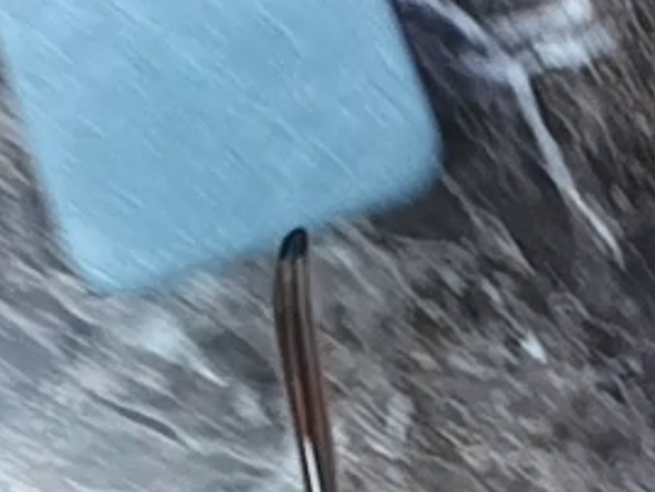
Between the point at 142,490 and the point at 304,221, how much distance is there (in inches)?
2.92

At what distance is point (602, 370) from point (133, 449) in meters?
0.100

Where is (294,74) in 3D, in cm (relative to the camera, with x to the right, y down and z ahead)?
(-0.5, -2.8, 13.4)

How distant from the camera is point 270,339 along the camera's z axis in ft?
0.555

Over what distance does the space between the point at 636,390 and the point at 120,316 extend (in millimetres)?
110

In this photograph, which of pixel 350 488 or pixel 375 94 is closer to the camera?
pixel 375 94

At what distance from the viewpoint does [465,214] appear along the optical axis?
17.0 cm

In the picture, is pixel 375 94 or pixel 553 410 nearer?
pixel 375 94

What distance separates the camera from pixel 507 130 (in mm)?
169

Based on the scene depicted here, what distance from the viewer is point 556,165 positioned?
17.0 cm

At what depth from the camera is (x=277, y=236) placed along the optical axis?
13.5 cm

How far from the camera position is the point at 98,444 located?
0.169 meters

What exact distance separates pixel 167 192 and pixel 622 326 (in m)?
0.099

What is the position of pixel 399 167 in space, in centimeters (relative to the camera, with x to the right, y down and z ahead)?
(1.2, -1.3, 13.5)

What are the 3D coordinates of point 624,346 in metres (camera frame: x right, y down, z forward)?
(0.063, 0.021, 0.170)

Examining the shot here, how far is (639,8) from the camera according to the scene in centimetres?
17.0

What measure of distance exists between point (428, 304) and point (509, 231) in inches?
0.89

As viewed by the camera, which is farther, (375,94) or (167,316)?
(167,316)

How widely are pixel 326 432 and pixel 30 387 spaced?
6.3cm

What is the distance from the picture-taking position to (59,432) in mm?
169

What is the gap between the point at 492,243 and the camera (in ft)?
0.556
